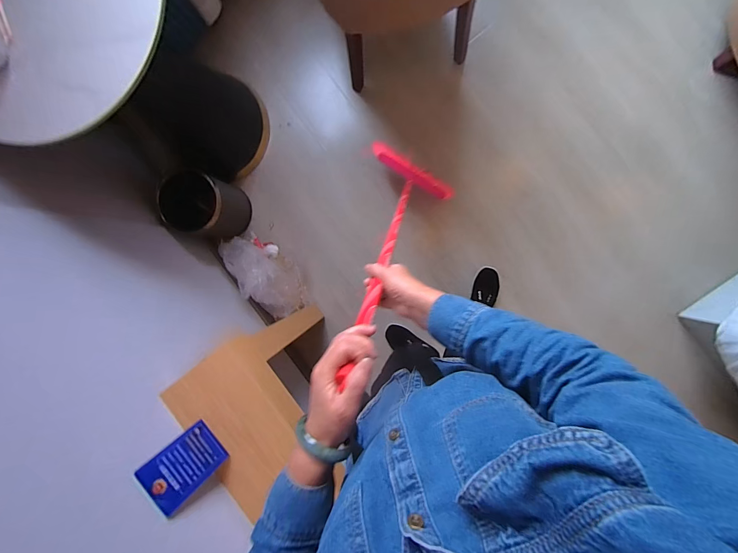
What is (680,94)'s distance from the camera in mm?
1052

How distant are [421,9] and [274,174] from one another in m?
0.769

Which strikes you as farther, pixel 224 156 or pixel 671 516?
pixel 224 156

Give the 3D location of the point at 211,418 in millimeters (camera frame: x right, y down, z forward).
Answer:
(-341, 309, 717)

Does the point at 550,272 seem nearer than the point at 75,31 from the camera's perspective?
No

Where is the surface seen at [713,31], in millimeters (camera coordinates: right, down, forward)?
(1041, -742, 997)

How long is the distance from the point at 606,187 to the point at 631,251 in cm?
24.6

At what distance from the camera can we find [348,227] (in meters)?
1.371

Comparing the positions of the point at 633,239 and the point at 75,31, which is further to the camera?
the point at 633,239

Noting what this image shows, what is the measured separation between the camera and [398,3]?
0.918 m

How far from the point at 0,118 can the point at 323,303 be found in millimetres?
997

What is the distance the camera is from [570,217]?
1.231 m

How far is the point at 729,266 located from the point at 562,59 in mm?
864

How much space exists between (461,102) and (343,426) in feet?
4.127

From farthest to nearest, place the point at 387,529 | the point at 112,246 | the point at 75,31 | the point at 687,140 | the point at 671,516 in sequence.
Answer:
the point at 687,140 → the point at 112,246 → the point at 75,31 → the point at 387,529 → the point at 671,516

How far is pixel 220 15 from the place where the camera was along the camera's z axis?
124.4cm

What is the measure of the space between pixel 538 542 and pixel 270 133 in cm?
143.8

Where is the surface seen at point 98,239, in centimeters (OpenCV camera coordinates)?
(-72.7, -9.9, 88.8)

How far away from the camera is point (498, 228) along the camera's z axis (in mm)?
1296

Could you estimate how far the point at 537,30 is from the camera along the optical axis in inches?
44.28

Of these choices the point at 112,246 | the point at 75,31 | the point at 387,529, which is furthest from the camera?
the point at 112,246

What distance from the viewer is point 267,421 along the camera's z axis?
28.34 inches

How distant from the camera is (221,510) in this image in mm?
708
